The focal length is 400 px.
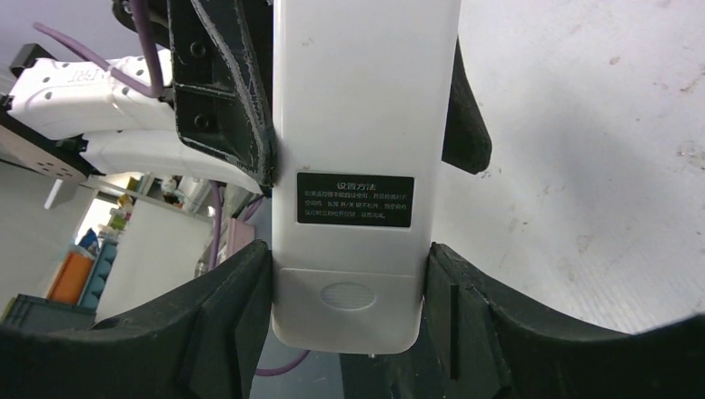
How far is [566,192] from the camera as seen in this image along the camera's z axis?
11.27 inches

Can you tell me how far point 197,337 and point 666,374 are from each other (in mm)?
75

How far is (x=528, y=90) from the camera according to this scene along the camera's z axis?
1.157 ft

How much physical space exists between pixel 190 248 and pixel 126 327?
2.82 m

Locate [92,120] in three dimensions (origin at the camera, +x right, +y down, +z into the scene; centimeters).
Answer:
(-24.1, -7.3, 36.5)

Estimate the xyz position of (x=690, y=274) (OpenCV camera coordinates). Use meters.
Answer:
(0.184, 0.041, 0.210)

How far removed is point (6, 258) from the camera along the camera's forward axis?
275.3 cm

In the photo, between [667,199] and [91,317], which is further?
[91,317]

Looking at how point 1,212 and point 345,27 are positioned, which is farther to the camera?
point 1,212

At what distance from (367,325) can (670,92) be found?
0.841 ft

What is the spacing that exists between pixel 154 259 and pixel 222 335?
2.80 m

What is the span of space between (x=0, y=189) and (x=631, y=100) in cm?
375.5

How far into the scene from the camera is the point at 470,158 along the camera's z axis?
15.7cm

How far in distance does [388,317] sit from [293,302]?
1.33 inches

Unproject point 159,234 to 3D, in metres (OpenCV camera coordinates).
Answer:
(-1.281, 0.230, 2.622)

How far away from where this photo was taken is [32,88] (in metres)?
0.36

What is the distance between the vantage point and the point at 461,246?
35.2 centimetres

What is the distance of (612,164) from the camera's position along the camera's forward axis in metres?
0.27

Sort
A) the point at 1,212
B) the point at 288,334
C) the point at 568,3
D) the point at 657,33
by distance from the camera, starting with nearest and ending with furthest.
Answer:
the point at 288,334 < the point at 657,33 < the point at 568,3 < the point at 1,212

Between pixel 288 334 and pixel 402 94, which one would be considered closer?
pixel 402 94

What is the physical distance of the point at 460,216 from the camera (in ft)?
1.20

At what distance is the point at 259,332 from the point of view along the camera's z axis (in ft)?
0.42

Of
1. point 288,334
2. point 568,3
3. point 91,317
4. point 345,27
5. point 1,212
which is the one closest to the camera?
point 345,27
